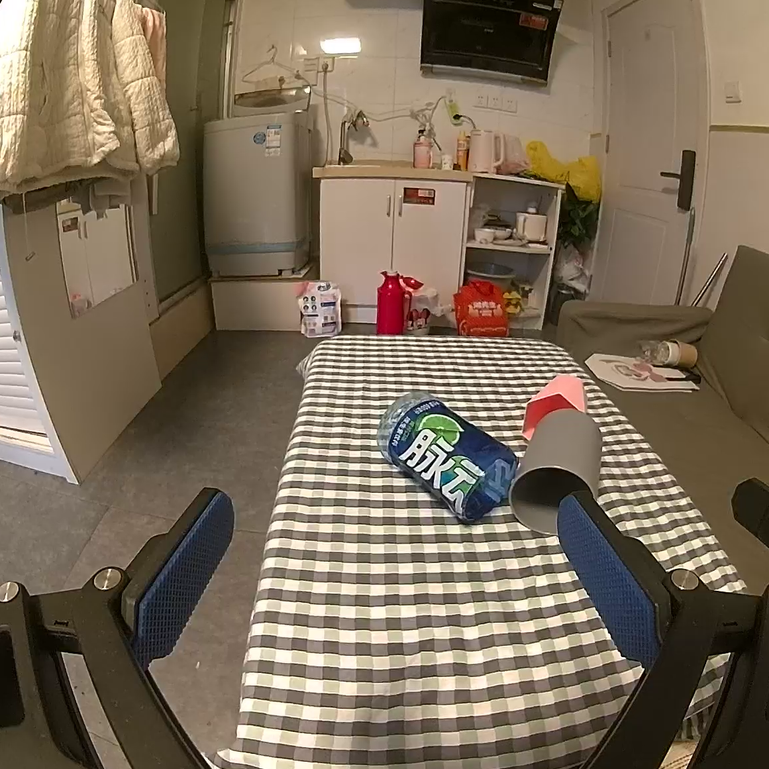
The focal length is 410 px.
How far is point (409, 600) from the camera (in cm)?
24.8
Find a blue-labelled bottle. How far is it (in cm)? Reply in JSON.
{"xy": [440, 450], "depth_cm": 30.8}
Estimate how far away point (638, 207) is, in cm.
158.1
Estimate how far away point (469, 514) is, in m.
0.30
